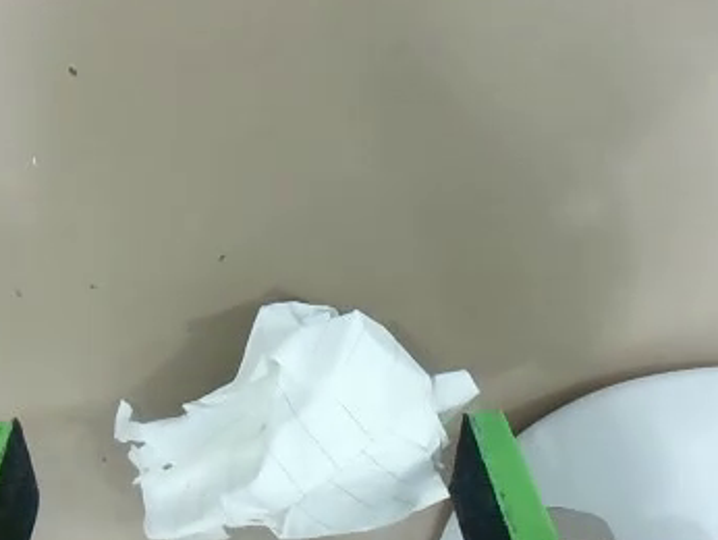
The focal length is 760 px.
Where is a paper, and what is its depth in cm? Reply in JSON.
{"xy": [316, 445], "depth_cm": 14.6}
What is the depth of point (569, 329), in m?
0.159
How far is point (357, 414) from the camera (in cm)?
14.7
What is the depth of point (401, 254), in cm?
14.6
